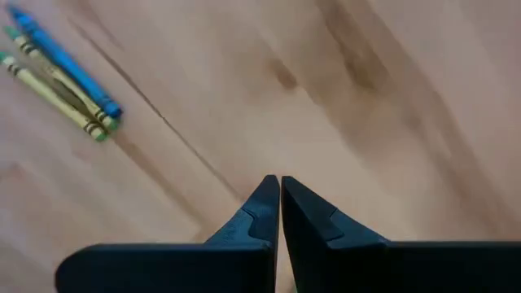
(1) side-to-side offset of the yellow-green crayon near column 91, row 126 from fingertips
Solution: Approximately 0.136 m to the left.
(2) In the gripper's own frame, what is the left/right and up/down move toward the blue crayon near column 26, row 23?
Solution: Go 0.163 m to the left and 0.070 m up.
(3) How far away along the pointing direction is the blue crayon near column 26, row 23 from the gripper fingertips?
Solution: The blue crayon near column 26, row 23: 0.093 m.
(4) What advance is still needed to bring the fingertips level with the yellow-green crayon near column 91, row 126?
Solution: About 0.094 m.
